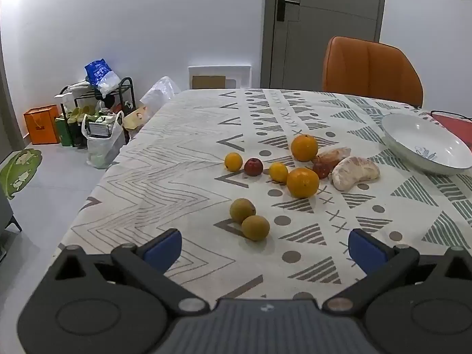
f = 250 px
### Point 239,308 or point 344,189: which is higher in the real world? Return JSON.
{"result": "point 239,308"}

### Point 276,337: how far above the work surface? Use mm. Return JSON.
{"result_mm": 144}

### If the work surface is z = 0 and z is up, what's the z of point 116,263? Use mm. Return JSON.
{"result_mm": 127}

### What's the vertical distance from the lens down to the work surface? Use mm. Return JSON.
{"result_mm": 202}

